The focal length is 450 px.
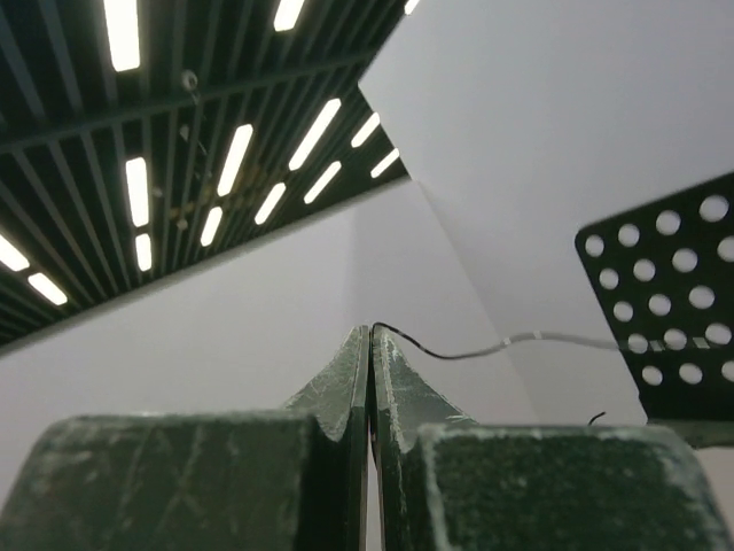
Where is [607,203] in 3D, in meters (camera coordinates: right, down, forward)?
(0.378, -0.129, 0.732)

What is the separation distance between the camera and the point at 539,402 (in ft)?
3.658

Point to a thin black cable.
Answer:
[449, 357]

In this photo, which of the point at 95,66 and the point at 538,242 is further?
the point at 95,66

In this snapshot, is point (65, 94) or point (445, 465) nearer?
point (445, 465)

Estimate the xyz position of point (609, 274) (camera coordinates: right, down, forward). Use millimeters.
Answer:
(281, -9, 540)

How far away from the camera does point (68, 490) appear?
3.0cm

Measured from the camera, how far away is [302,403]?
0.084 metres

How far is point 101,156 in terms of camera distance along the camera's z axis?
2.416 metres

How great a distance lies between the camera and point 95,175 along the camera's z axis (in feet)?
8.258

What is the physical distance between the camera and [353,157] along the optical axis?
165.70 inches

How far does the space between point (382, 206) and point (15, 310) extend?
3.740m

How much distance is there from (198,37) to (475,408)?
6.651ft

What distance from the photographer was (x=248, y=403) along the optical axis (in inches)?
33.45

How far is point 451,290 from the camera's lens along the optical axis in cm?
110.4

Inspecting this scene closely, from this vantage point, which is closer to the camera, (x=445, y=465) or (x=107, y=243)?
(x=445, y=465)

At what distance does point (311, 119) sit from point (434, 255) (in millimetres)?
2482

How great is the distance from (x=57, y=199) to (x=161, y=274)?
1.929 metres
